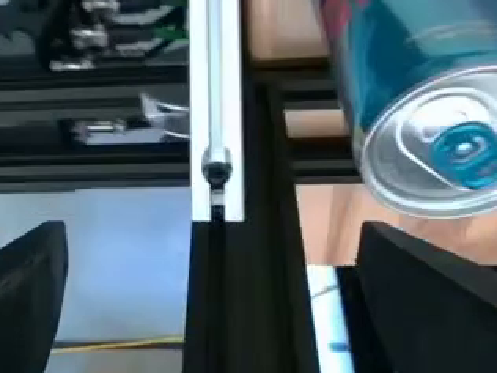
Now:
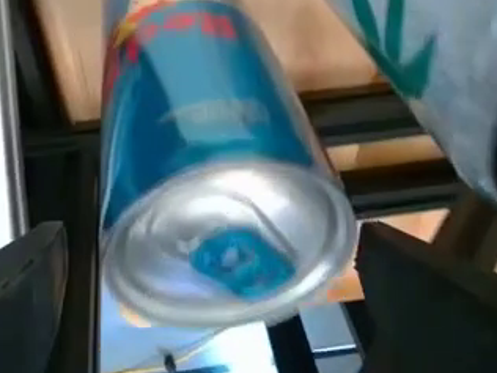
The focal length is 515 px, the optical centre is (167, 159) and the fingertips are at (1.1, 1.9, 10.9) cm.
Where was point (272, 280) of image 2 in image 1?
out of view
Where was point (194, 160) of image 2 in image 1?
[445, 68]
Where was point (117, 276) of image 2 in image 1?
[367, 167]
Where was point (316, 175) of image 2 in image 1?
out of view
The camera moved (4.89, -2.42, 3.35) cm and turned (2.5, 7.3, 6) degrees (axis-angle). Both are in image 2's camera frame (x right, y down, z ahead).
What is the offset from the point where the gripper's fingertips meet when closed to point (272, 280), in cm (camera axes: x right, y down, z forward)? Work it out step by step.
In image 1: out of view, so can't triangulate
Depth ≈ 11.3 cm
Right of the camera = (x − centre x) × depth / focal length = (272 − 167) × 11.3 / 515 = 2.3 cm
Down from the camera = (y − centre y) × depth / focal length = (280 − 159) × 11.3 / 515 = 2.7 cm
Offset = (right, down, depth) − fingertips = (2.3, 2.7, 11.3) − (1.1, 1.9, 10.9) = (1.2, 0.8, 0.4) cm
Is that point where the fingertips would close? yes
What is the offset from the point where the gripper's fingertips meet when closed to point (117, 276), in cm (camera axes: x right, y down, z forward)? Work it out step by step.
In image 1: (367, 167)
Lens distortion: small
Corrected for the turn = (367, 167) rotated by (-2.5, -7.3, -6) degrees = (296, 172)
Parallax in x = 296 − 117 = 179 px
Pixels from centre = 296 − 167 = 129 px
Depth = (focal length × move right − pixels from centre × move ahead) / parallax = (515 × 4.89 − 129 × 3.35) / 179 = (2518.35 − 432.15) / 179 = 2086.2 / 179 = 11.7 cm
Right of the camera = (x − centre x) × depth / focal length = (117 − 167) × 11.7 / 515 = -1.1 cm
Down from the camera = (y − centre y) × depth / focal length = (276 − 159) × 11.7 / 515 = 2.7 cm
Offset = (right, down, depth) − fingertips = (-1.1, 2.7, 11.7) − (1.1, 1.9, 10.9) = (-2.2, 0.8, 0.8) cm
Is that point where the fingertips would close? maybe
